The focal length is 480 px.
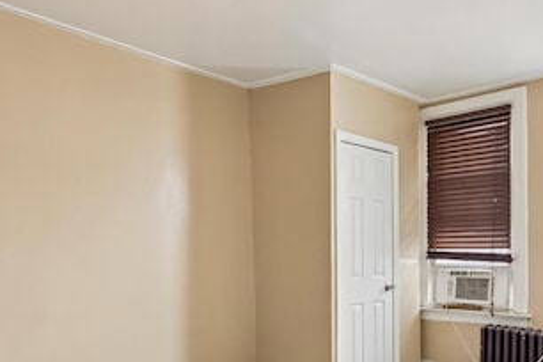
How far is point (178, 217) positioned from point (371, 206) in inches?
60.3

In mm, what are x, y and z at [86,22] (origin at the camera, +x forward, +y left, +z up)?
(3540, 1077, 937)

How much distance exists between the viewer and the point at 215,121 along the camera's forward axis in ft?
14.2

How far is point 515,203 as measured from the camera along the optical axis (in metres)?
3.78

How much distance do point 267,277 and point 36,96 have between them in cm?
201

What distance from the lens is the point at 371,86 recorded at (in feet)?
13.7

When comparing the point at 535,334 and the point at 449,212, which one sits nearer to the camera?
the point at 535,334

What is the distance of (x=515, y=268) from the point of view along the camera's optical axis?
12.2 ft

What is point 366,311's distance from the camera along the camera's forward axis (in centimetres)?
383

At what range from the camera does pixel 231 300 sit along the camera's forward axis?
4181 millimetres

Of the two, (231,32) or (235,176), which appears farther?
(235,176)

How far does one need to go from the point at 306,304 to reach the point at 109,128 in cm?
186

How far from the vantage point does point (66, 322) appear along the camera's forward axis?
3.37 metres

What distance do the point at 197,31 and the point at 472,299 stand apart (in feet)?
9.91

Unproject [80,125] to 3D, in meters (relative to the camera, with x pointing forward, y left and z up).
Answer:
(3.63, 1.18, 0.32)

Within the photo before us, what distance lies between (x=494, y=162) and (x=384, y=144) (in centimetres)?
98

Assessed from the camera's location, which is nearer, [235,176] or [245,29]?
[245,29]

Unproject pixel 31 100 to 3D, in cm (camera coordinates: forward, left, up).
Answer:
(347, 139, 44)

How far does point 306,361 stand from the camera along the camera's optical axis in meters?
3.74

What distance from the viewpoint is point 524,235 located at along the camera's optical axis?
369 cm

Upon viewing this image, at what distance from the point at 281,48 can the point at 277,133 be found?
0.80 meters
